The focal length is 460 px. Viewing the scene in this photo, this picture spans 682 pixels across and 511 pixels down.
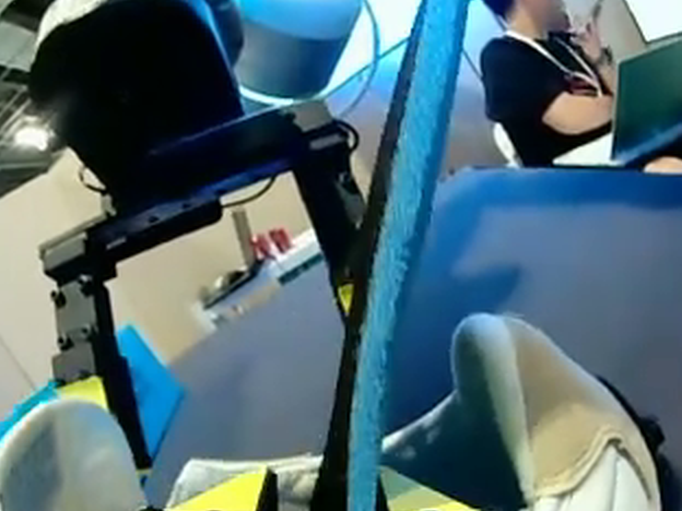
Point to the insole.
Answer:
(396, 239)

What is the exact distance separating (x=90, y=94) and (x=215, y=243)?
2.377 m

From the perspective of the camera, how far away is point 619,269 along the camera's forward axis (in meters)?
0.299

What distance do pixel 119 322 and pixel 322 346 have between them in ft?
8.047

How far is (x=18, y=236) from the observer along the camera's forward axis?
2156 millimetres

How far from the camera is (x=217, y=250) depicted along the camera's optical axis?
244.5 centimetres

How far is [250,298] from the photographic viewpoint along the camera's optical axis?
175.2 cm

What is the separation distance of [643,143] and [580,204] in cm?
58.2

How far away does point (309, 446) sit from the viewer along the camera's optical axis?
33.4cm

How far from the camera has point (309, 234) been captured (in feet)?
6.210

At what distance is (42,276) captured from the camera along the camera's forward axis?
2203mm

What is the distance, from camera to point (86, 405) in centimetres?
11.7

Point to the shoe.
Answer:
(549, 437)

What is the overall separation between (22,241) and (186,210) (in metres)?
2.638

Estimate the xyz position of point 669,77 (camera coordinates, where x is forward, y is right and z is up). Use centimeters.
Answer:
(71.4, 66.7, 37.6)

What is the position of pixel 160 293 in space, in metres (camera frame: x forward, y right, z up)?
(2.520, -1.037, -0.210)

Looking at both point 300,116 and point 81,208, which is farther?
point 81,208

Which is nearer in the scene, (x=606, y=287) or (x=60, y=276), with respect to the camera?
(x=60, y=276)

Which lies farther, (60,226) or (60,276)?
(60,226)
